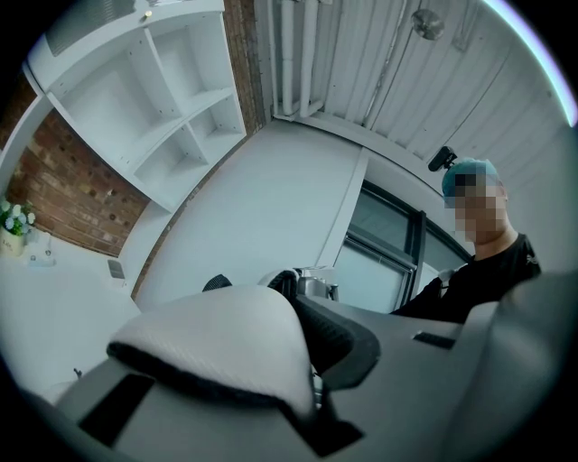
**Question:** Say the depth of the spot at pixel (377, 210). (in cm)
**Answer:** The camera is 141.5 cm from the spot at pixel (377, 210).

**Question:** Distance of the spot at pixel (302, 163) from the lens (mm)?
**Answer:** The spot at pixel (302, 163) sits about 1066 mm away.

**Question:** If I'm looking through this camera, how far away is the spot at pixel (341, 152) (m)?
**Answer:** Maybe 1.144 m.

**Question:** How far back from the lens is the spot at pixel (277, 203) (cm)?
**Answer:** It's about 93.0 cm away.

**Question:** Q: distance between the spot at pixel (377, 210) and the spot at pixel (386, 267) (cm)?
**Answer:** Roughly 66.0 cm.

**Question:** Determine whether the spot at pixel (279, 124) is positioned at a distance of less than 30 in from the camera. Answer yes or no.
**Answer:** No.

